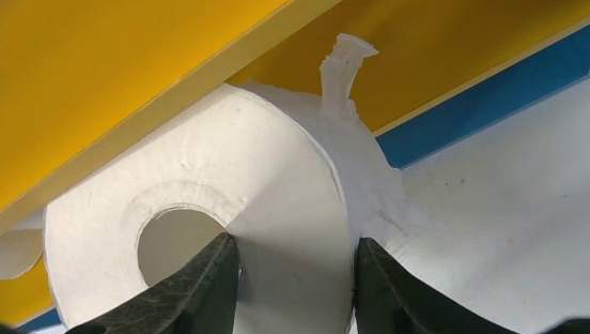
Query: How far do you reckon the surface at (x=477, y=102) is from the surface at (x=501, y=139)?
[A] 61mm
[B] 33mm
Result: B
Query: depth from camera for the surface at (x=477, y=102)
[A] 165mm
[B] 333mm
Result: B
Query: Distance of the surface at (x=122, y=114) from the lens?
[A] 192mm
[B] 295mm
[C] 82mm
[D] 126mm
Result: D
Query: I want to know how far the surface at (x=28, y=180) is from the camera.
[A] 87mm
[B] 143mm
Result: B
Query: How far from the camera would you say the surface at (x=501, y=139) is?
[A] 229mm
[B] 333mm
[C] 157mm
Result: B
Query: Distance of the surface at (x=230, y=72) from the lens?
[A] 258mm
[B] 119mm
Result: B
